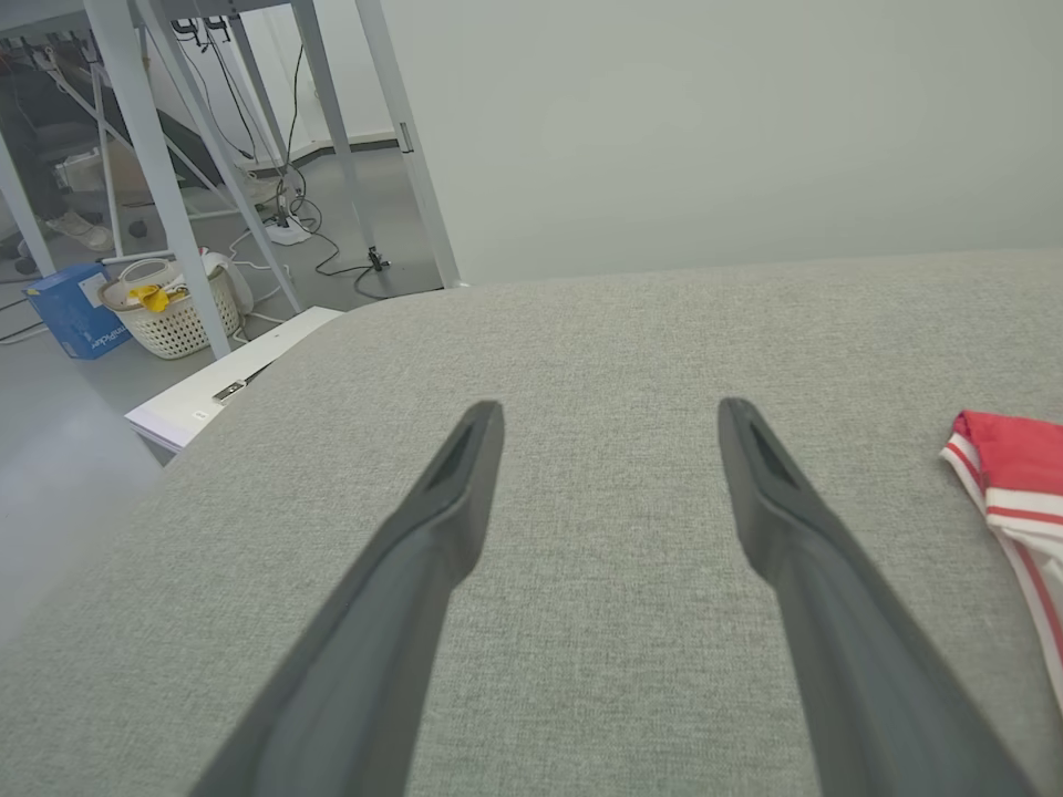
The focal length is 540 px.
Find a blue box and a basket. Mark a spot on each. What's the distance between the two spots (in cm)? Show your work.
Blue box: pixel (90, 333), depth: about 126.2 cm
Basket: pixel (169, 333), depth: about 117.6 cm
Gap across the image: about 27.4 cm
Depth gap = 126.2 - 117.6 = 8.6 cm
Distance = sqrt(gap across the image^2 + depth gap^2) = sqrt(27.4^2 + 8.6^2) = 28.7 cm
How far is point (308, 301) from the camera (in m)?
1.35
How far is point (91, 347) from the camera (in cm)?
127.4
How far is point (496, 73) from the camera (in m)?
0.55
